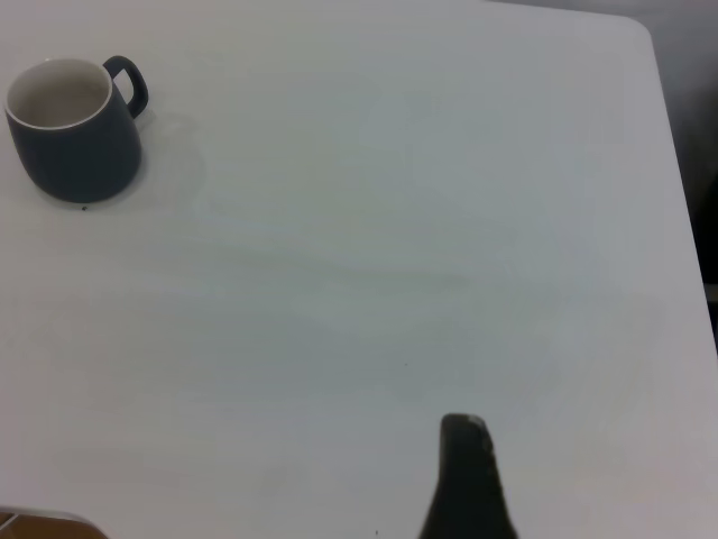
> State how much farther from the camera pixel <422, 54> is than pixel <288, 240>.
~12.3 cm
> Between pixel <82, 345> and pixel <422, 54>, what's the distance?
~42.9 cm
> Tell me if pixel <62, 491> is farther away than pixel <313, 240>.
no
